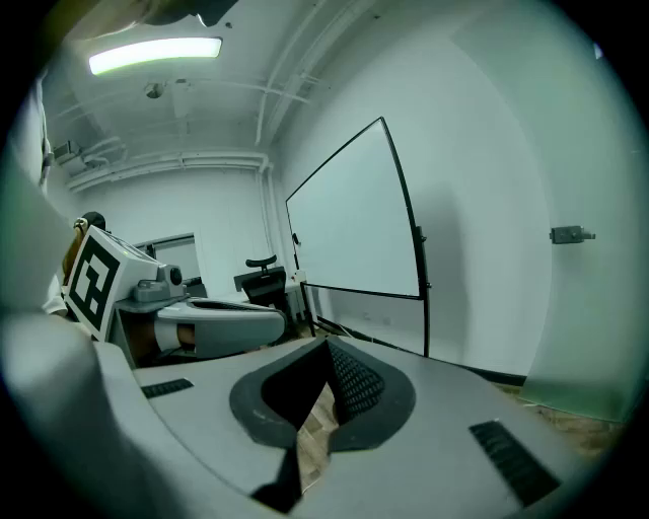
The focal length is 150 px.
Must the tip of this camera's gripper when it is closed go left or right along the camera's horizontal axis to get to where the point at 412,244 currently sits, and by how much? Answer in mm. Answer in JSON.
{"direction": "right", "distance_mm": 387}

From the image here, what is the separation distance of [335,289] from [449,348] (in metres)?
1.034

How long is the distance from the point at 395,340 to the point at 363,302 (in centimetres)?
50.3

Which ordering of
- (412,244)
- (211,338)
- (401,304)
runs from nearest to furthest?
1. (211,338)
2. (412,244)
3. (401,304)

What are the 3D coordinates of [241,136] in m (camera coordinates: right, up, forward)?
(-1.553, 2.243, 2.168)

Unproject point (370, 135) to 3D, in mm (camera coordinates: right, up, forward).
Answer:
(231, 639, 656)

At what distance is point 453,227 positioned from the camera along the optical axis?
812 millimetres

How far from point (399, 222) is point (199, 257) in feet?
8.557

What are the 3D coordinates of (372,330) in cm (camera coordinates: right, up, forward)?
(50.3, -79.3, 153.3)

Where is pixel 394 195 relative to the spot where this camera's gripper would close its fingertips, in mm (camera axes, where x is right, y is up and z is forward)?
(323, 343, 536)

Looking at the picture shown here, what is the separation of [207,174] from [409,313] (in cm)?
341.1

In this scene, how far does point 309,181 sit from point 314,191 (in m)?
0.108

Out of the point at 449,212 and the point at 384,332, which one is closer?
the point at 449,212

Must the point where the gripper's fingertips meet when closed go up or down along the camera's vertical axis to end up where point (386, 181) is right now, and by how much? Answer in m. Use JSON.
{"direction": "up", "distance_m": 0.416}

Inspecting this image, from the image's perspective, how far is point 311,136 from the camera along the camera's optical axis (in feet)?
5.800

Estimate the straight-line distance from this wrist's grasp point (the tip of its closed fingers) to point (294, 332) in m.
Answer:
2.513

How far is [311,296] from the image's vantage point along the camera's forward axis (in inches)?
98.86

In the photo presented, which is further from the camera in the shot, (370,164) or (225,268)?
(225,268)

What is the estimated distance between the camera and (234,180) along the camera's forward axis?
228.4 centimetres

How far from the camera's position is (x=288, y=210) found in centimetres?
154.7

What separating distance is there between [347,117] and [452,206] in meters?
1.364

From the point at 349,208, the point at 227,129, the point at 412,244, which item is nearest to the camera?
the point at 412,244

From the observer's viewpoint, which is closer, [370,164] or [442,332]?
[370,164]

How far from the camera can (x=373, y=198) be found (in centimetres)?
73.6

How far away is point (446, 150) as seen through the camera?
0.718 m

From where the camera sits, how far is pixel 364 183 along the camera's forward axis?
759 millimetres

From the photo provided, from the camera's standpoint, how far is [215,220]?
2108 millimetres
